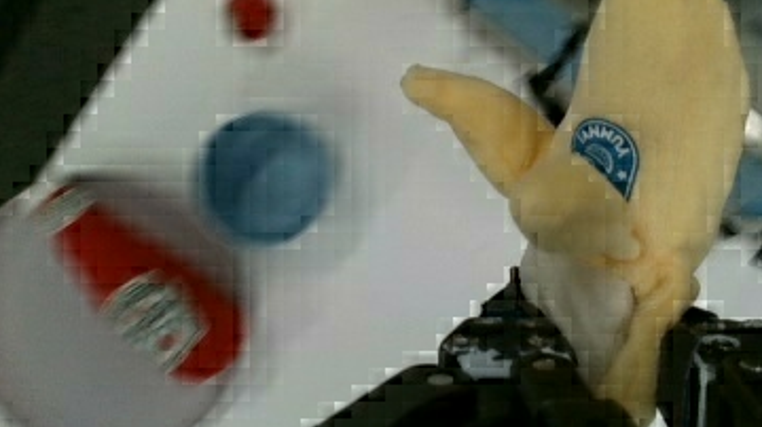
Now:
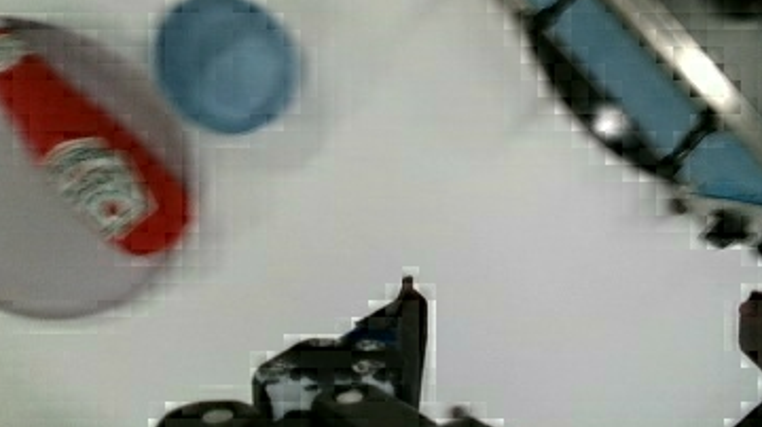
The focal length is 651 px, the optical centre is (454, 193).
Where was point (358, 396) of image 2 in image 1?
on the gripper
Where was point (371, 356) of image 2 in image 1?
on the gripper
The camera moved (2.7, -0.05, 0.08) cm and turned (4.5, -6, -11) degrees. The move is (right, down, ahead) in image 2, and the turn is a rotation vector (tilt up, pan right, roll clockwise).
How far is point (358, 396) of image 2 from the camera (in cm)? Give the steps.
Same point in image 1: it moves with the camera, so can't triangulate
Depth: about 10.2 cm
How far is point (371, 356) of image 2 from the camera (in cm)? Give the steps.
Same point in image 1: it moves with the camera, so can't triangulate
Depth: about 11.8 cm
